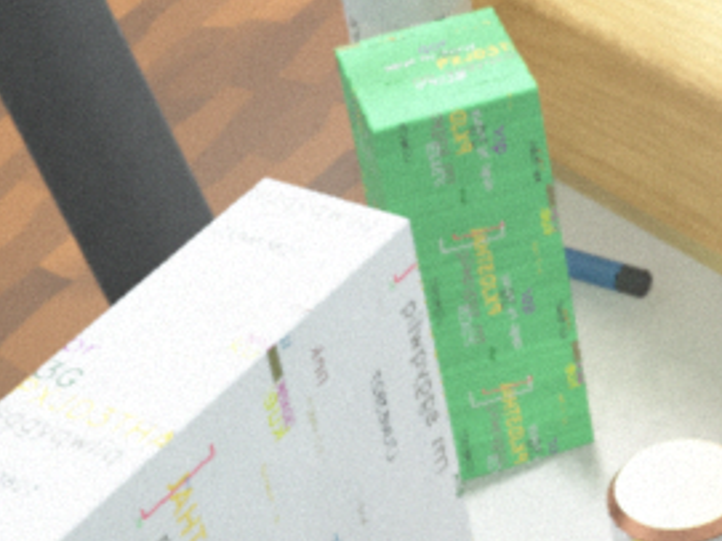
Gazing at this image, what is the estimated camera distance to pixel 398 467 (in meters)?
0.82

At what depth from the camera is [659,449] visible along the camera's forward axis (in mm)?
911

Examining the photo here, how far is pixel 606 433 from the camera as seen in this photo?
1.13m

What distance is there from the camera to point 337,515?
31.46 inches
